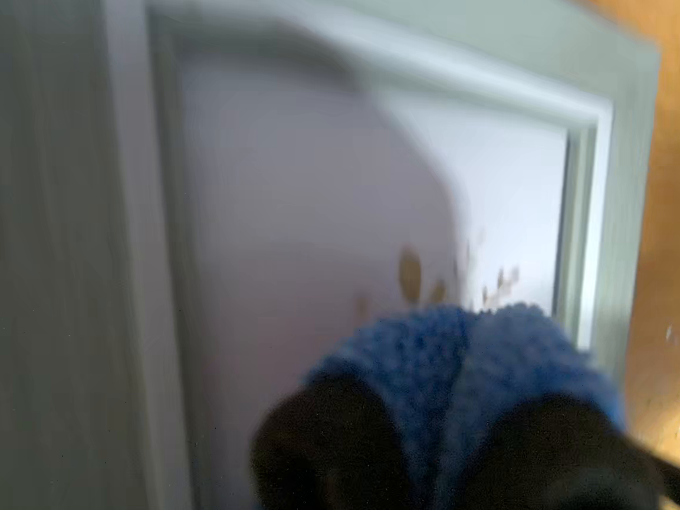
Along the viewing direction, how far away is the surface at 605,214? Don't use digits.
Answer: One hundred seventeen millimetres.
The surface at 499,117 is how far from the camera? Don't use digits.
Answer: Ninety-nine millimetres.
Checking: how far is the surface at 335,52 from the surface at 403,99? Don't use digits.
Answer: Seventeen millimetres.
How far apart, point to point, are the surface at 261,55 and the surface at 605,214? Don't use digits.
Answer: One hundred nine millimetres.
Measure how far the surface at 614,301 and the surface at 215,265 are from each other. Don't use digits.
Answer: One hundred thirty millimetres.
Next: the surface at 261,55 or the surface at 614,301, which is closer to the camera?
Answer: The surface at 261,55.
